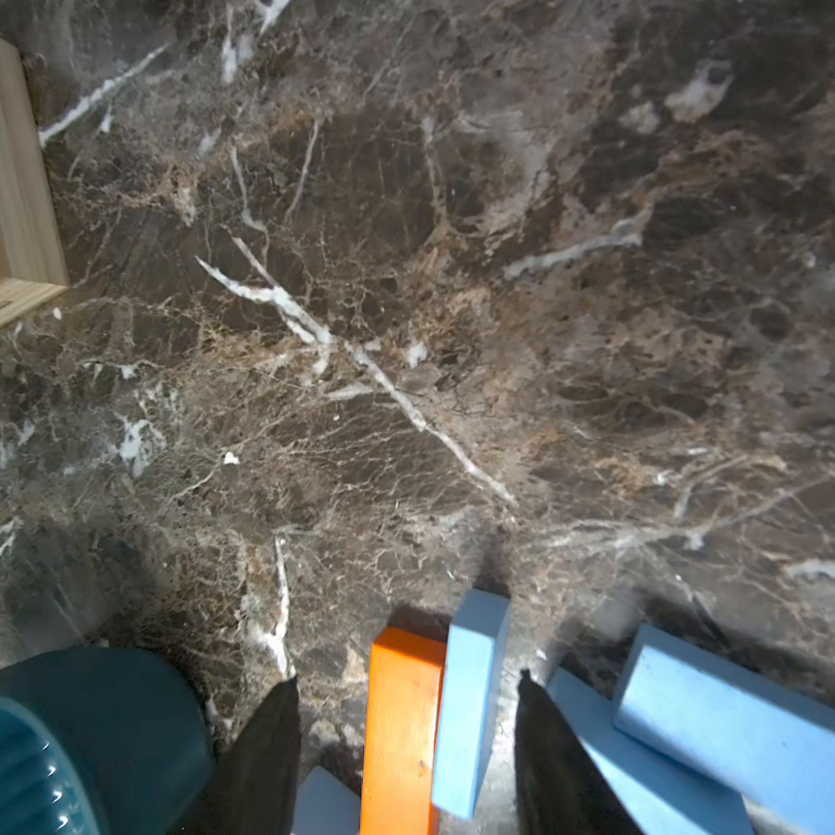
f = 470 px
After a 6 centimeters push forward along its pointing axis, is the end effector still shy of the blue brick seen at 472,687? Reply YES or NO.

NO.

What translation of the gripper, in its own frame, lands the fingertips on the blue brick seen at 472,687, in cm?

In the end effector's own frame, reaching the blue brick seen at 472,687 takes a move of 2.1 centimeters to the right, 4.8 centimeters down and 3.7 centimeters forward.

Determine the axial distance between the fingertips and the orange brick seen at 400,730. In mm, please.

48 millimeters more.

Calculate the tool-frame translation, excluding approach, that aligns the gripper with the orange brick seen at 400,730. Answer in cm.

Move 0.2 centimeters to the left and 8.6 centimeters down.

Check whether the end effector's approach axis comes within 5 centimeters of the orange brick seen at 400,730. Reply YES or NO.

NO.

